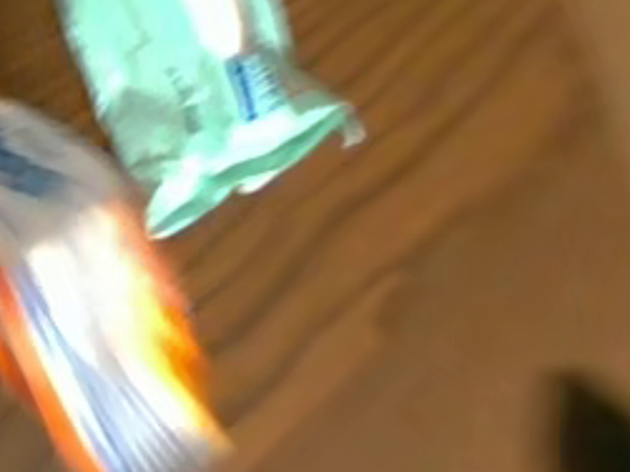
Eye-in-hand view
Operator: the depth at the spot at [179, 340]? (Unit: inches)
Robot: ~6 inches.
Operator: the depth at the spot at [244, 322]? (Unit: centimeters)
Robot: ~26 centimeters.
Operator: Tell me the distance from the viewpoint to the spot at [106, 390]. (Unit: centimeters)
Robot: ~15 centimeters.
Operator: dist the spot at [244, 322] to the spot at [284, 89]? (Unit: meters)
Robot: ~0.08 meters.
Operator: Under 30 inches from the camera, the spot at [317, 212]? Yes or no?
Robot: Yes.
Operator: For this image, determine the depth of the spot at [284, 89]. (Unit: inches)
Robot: ~9 inches.
